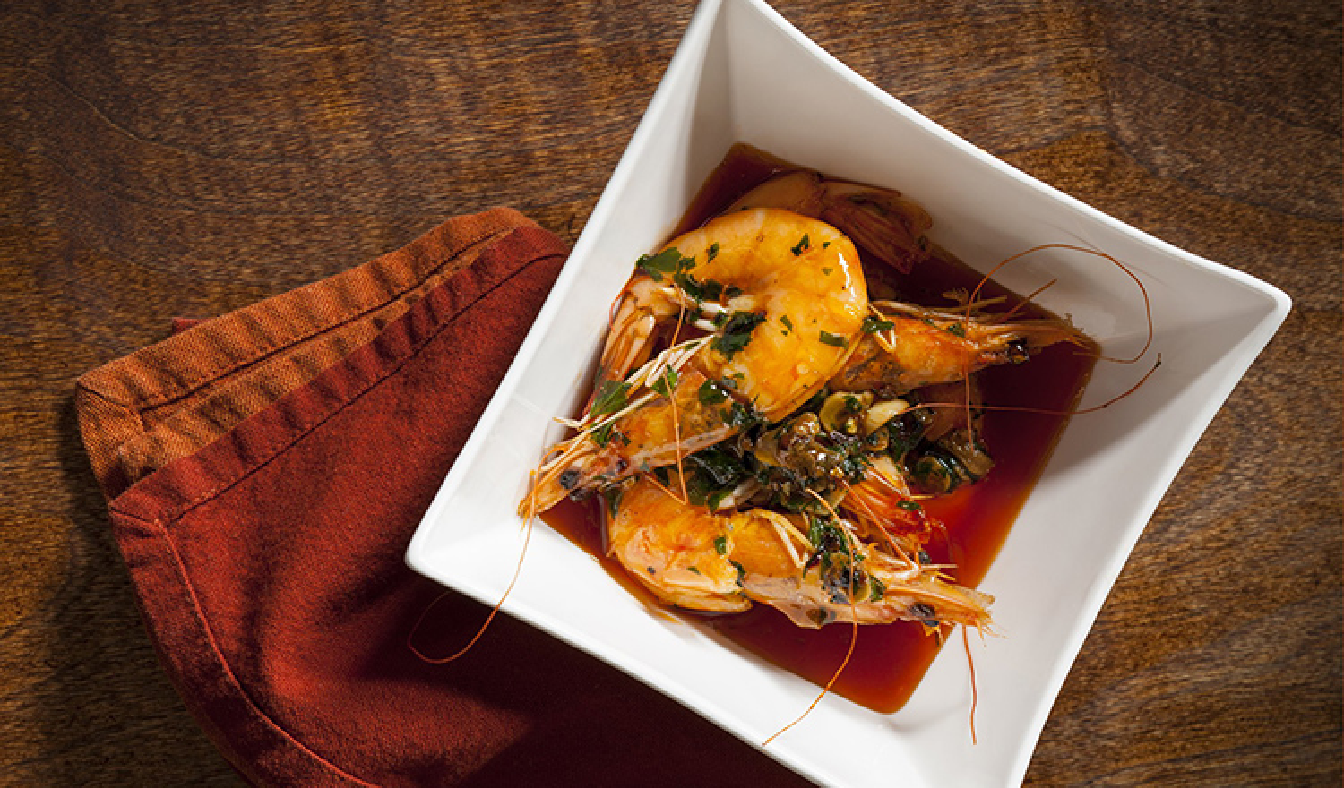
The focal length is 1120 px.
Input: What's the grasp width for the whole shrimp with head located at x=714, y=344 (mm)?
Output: About 55 mm
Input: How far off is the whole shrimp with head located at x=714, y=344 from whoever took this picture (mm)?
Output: About 294 mm
